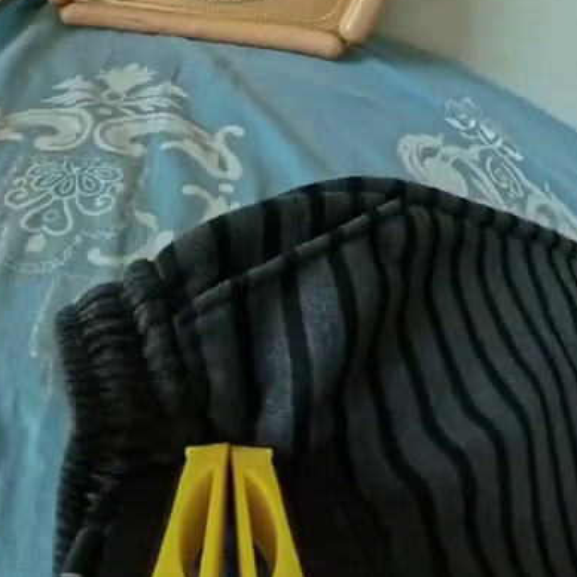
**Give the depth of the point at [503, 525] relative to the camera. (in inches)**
About 6.6 in from the camera.

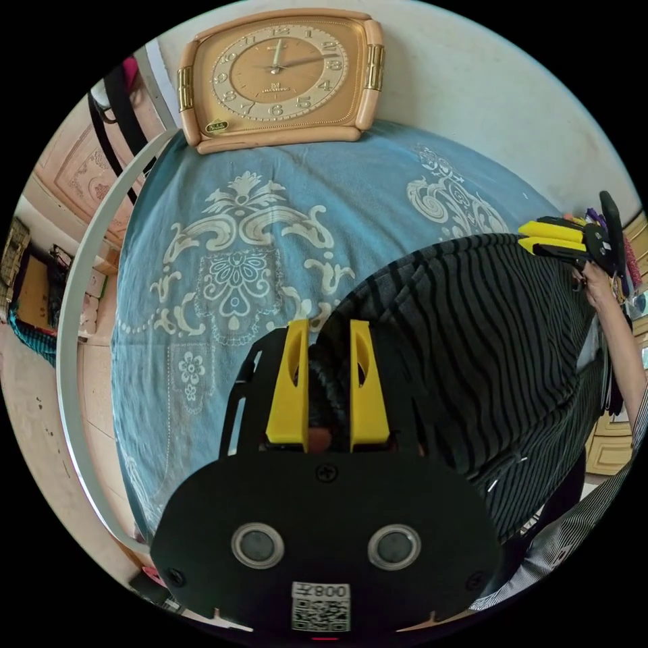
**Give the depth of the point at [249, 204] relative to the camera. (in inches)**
About 8.6 in from the camera.

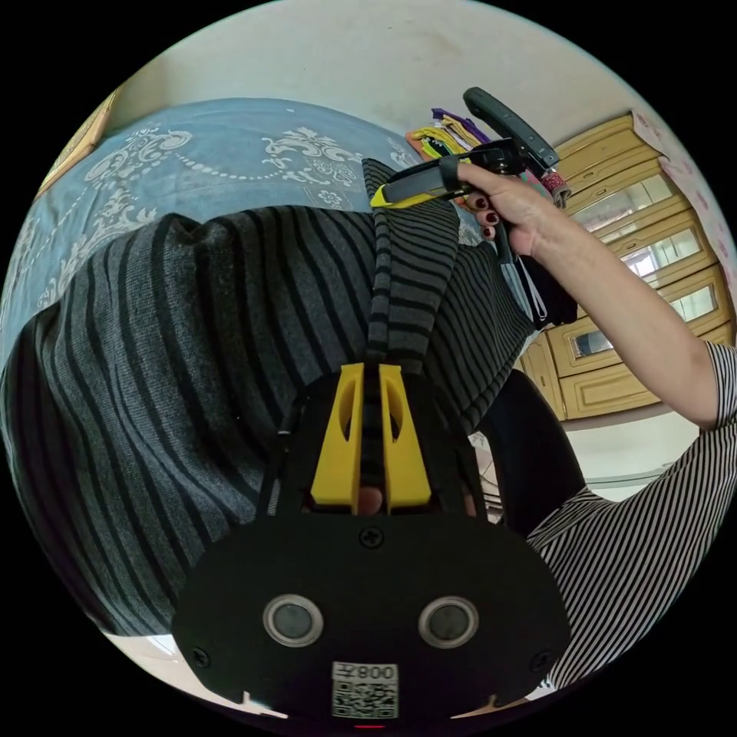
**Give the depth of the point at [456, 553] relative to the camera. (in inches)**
About 1.7 in from the camera.

